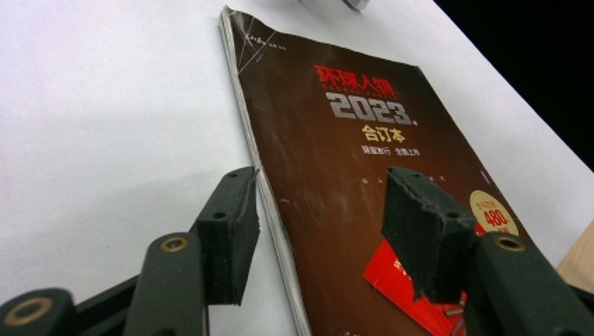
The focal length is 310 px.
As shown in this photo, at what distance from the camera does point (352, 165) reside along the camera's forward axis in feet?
0.615

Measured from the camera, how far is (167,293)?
0.053m

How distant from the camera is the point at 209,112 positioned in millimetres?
166

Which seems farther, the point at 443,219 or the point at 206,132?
the point at 206,132

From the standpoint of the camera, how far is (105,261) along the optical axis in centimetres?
10.7

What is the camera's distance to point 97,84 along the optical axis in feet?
0.472

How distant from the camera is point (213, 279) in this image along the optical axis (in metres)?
0.072

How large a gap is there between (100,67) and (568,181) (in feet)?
1.497

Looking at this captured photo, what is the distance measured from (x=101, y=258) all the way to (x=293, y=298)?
0.073 meters

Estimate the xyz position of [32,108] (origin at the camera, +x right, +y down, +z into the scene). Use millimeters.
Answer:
(-109, -25, 124)

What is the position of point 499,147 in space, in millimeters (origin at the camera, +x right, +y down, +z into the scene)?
(208, -21, 309)

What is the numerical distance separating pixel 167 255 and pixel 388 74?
0.265 metres

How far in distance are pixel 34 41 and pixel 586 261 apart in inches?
16.33

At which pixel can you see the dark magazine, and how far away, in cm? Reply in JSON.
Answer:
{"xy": [364, 161], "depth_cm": 19.5}

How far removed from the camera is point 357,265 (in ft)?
0.485

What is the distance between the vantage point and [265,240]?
13.9 cm

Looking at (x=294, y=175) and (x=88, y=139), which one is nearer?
(x=88, y=139)

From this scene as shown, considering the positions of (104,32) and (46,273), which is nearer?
(46,273)
